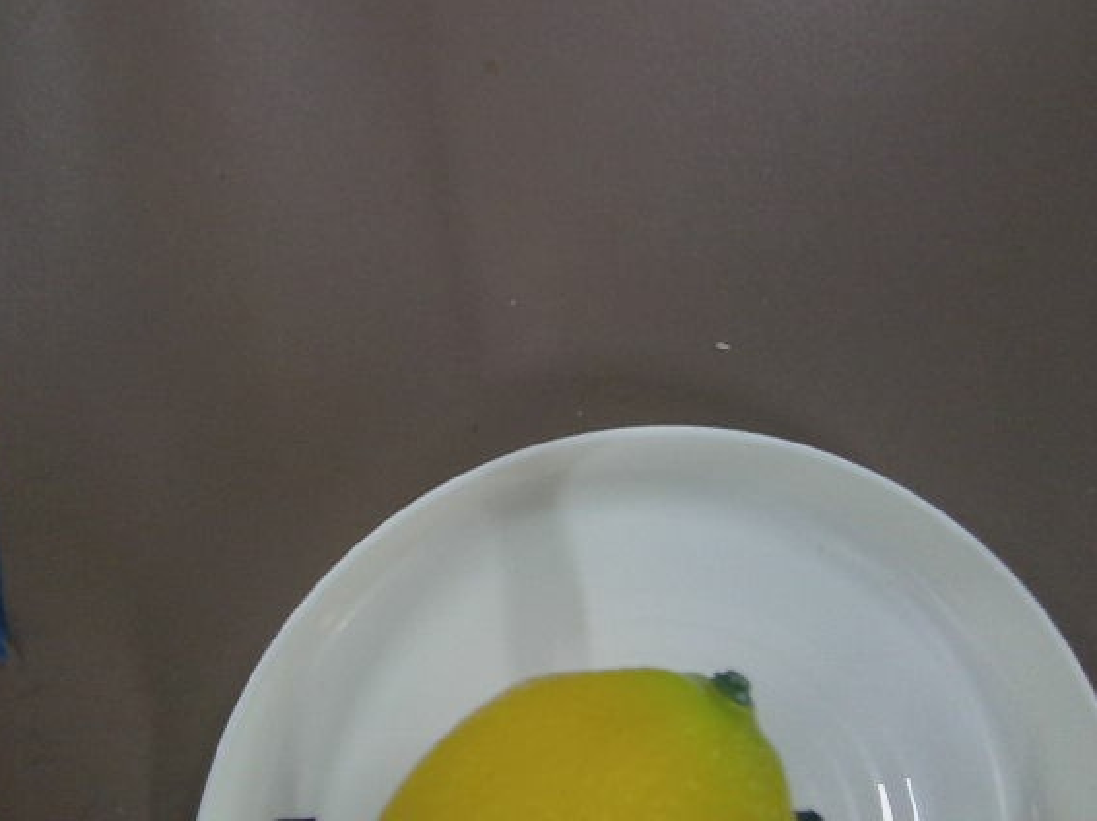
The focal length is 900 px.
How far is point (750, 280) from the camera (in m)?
0.196
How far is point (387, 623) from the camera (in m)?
0.182
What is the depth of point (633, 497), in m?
0.185
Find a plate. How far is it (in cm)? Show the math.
Position in the image: (948, 627)
Edges: (286, 623), (1051, 623)
Span in the image = 1051 − 286 = 765 px
Actual span ≈ 14.9 cm
Depth = focal length × actual span / span in the image = 900 × 14.9 / 765 = 17.5 cm
